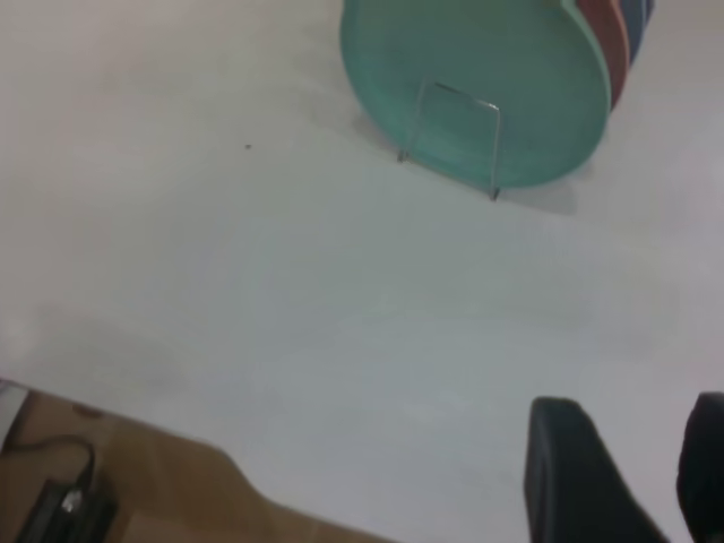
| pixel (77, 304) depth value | 53 centimetres |
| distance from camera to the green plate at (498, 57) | 50 centimetres |
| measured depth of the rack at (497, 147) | 54 centimetres |
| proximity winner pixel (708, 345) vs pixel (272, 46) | pixel (708, 345) |
